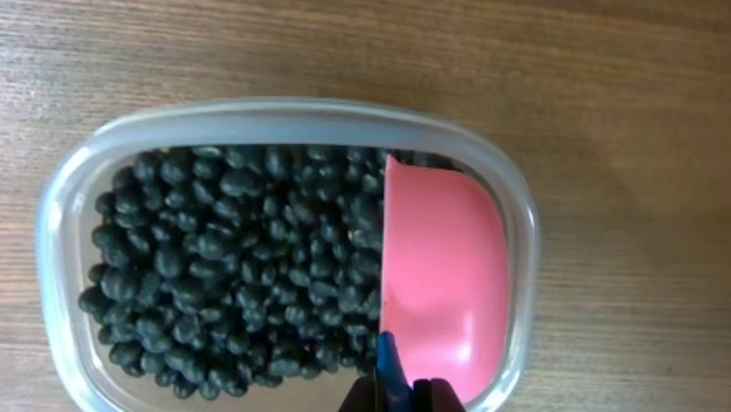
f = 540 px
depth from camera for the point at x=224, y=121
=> It's roughly 0.161 m from the lens.
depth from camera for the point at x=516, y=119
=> It's roughly 0.235 m from the lens.
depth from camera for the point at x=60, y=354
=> It's roughly 0.180 m from the lens.
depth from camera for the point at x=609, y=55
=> It's roughly 0.228 m from the lens.
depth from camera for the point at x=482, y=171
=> It's roughly 0.169 m from the lens.
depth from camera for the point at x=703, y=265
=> It's roughly 0.256 m from the lens.
